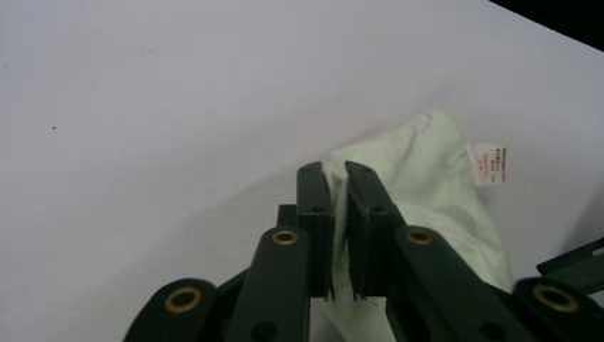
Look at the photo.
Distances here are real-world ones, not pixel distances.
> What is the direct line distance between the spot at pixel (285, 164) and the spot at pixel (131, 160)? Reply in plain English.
roughly 8.0cm
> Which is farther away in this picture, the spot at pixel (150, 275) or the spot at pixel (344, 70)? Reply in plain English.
That's the spot at pixel (344, 70).
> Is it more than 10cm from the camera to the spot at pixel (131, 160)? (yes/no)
Yes.
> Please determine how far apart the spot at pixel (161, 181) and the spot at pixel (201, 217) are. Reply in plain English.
Best guess: 2.9cm.
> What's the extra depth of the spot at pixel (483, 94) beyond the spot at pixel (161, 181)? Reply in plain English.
Depth difference is 10.1cm.
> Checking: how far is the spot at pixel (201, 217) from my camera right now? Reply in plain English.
I'd say 14.5cm.
